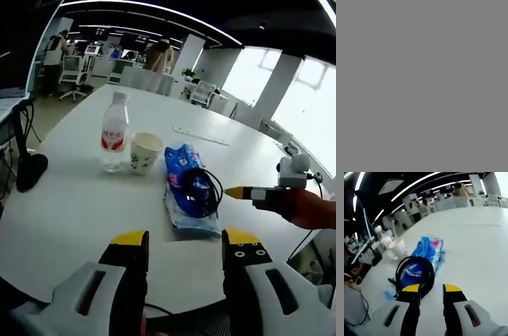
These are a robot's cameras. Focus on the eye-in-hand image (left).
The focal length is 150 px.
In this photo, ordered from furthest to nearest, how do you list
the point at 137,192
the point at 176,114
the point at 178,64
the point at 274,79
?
the point at 178,64
the point at 274,79
the point at 176,114
the point at 137,192

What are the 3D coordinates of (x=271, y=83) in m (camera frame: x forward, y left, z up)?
(2.285, -2.233, 1.925)

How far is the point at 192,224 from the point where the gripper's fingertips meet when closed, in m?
0.151

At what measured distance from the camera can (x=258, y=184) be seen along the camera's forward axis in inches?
19.14

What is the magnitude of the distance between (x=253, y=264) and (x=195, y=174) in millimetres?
275

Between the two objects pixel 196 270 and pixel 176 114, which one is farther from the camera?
pixel 176 114

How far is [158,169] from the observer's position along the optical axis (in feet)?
1.241

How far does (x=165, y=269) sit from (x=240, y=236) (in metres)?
0.164

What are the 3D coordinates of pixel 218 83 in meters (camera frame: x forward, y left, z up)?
(4.165, -1.624, 2.843)

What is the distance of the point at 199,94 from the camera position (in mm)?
3091

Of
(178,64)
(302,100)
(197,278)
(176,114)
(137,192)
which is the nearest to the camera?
(197,278)

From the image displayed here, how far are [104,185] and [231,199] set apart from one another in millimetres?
320

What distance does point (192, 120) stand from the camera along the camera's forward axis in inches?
30.20

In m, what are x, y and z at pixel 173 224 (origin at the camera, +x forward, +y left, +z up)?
(0.251, -0.008, -0.102)

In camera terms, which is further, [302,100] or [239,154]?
[302,100]

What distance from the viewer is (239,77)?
3342 mm

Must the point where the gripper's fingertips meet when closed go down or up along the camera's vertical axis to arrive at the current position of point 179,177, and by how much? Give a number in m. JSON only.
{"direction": "up", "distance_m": 0.028}

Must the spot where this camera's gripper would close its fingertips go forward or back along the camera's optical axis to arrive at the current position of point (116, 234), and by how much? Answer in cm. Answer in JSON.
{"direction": "forward", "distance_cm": 9.5}

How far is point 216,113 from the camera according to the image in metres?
1.142

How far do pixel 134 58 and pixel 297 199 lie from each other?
130.00 inches

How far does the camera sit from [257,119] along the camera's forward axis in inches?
105.38

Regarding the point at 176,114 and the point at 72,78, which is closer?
the point at 176,114

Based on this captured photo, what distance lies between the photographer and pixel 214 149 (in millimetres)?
578

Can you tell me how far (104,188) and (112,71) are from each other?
2834 millimetres

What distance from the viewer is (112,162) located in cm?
30.0

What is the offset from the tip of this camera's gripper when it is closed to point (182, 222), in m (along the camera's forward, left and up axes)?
(0.134, -0.012, -0.050)

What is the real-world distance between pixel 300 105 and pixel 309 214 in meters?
2.901
